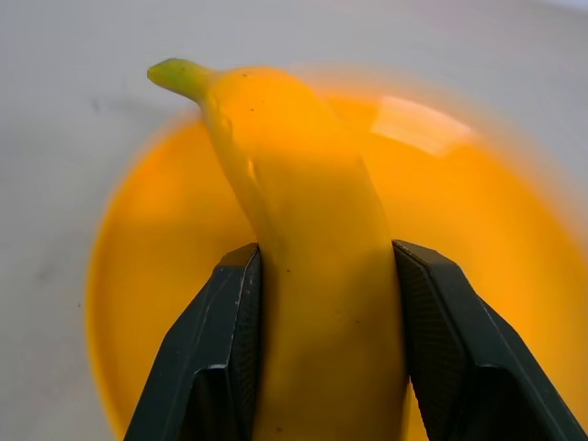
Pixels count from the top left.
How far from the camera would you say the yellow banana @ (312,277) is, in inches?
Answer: about 3.2 inches
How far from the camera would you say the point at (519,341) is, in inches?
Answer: about 2.5 inches
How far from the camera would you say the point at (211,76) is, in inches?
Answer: about 4.1 inches
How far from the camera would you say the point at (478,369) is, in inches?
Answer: about 2.3 inches
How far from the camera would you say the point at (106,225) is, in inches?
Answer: about 4.8 inches
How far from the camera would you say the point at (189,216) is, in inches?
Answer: about 5.1 inches
